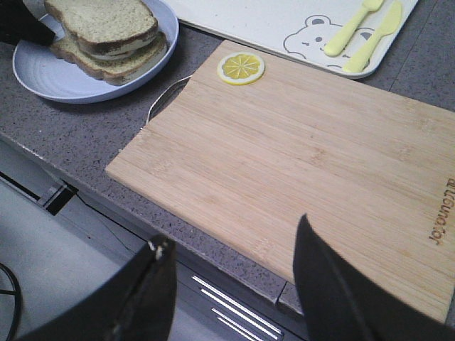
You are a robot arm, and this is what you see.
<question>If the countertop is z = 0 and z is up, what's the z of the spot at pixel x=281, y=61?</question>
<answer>0.016 m</answer>
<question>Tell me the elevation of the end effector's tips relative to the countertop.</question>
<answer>0.195 m</answer>
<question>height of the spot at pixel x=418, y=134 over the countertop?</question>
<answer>0.017 m</answer>
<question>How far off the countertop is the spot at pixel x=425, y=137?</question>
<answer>0.017 m</answer>
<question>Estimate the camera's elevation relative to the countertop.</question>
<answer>0.309 m</answer>
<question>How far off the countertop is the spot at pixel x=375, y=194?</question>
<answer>0.016 m</answer>
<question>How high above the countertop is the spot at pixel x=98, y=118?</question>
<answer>0.000 m</answer>
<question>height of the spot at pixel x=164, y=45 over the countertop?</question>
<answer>0.024 m</answer>
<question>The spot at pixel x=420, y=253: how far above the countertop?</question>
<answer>0.016 m</answer>
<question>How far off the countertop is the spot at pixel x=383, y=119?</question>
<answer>0.017 m</answer>
